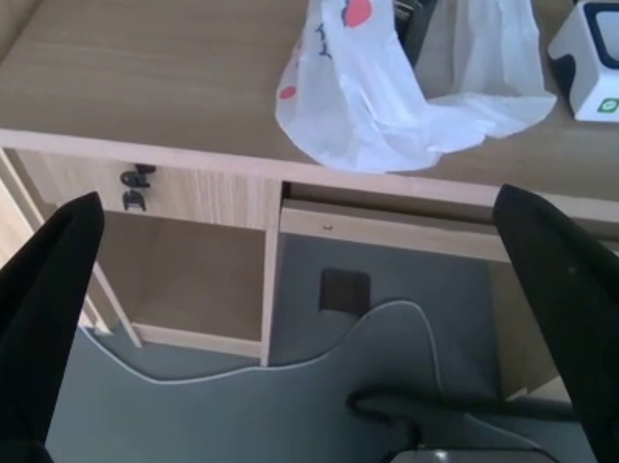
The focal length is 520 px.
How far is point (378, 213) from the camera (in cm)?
57.1
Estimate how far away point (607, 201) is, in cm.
46.6
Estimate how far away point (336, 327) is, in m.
1.15
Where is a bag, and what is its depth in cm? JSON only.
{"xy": [375, 87], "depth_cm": 39.9}
